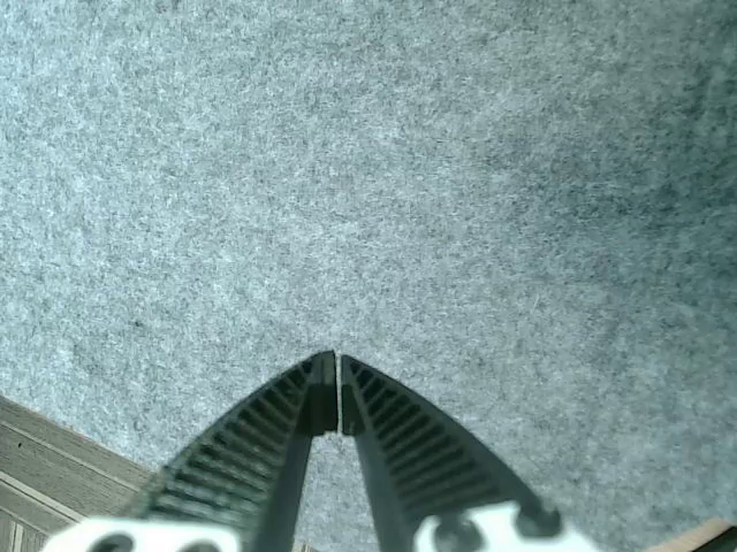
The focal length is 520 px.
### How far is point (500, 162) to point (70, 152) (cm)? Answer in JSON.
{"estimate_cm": 22.0}

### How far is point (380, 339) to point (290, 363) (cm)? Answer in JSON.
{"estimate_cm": 4.8}

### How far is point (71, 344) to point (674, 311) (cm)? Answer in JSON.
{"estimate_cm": 29.5}

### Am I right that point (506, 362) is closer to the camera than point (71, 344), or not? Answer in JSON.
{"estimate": true}

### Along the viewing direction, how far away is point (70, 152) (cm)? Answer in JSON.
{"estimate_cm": 27.4}

